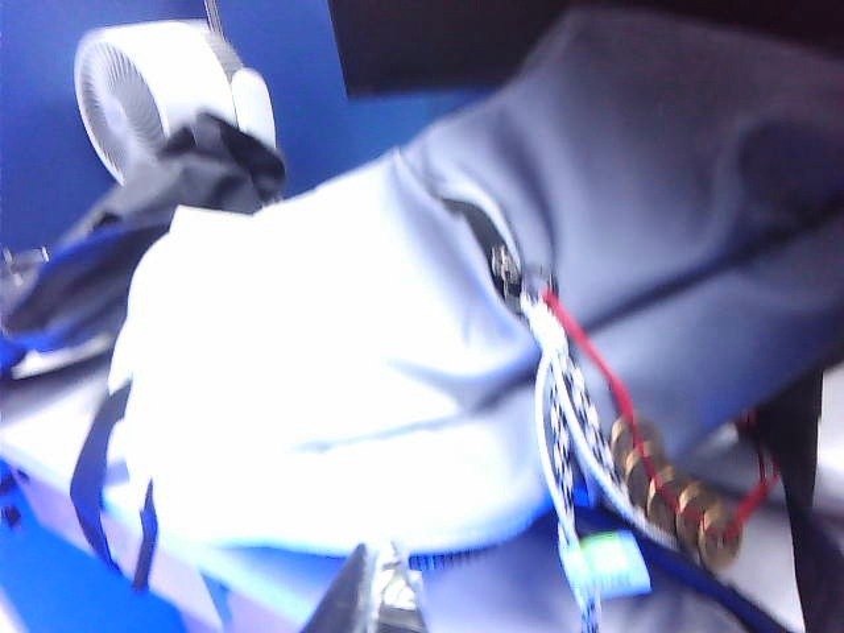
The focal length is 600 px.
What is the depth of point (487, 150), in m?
0.346
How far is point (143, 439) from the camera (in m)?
0.312
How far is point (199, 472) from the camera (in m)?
0.287
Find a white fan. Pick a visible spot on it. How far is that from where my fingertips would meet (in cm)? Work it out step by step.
Where the fingertips would meet: pixel (373, 548), depth ≈ 9.6 cm
White fan: pixel (148, 75), depth ≈ 68.6 cm
Forward = object depth - fingertip depth = 68.6 - 9.6 = 59.0 cm
Right of the fingertips ≈ -31.1 cm
Down from the fingertips ≈ -30.9 cm
Total distance = √(forward² + right² + down²) = √(59.0² + (-31.1)² + (-30.9)²) = 73.5 cm
